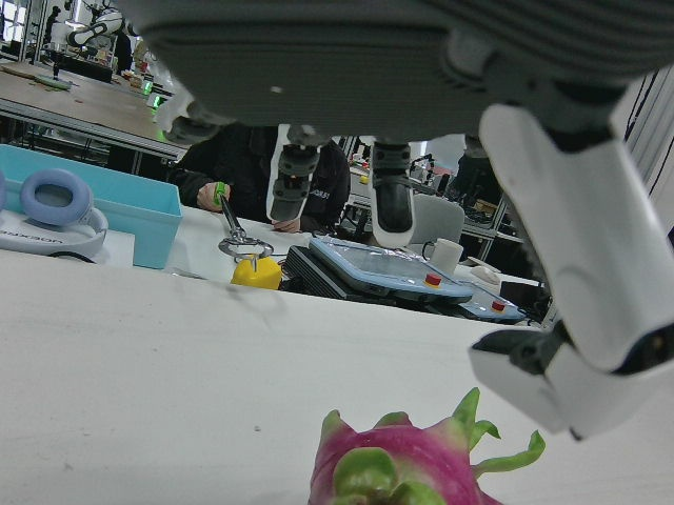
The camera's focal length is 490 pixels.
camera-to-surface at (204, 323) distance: 0.53 m
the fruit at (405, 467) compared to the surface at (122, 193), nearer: the fruit at (405, 467)
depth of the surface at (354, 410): 0.47 m
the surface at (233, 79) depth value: 0.08 m
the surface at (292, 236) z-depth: 1.37 m
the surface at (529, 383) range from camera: 0.09 m
